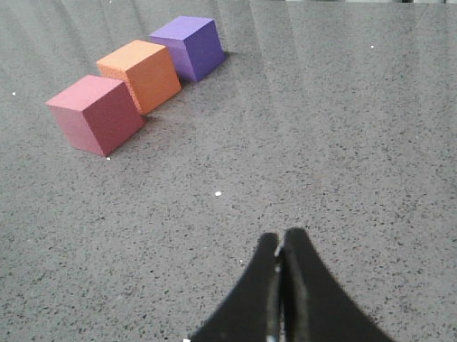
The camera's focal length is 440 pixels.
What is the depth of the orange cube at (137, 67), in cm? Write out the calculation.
Real size ≈ 8.3 cm
Endpoints: (124, 45), (160, 104)
Size in the image = √((160 − 124)² + (104 − 45)²) = 69 px
Distance = focal length × real size ÷ size in the image = 440 × 8.3 ÷ 69 = 52.9 cm
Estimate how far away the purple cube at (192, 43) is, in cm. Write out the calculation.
Real size ≈ 8.2 cm
Endpoints: (174, 19), (212, 70)
Size in the image = √((212 − 174)² + (70 − 19)²) = 64 px
Distance = focal length × real size ÷ size in the image = 440 × 8.2 ÷ 64 = 56.4 cm
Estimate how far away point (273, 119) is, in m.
0.47
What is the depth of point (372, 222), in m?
0.34
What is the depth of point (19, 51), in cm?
76.9
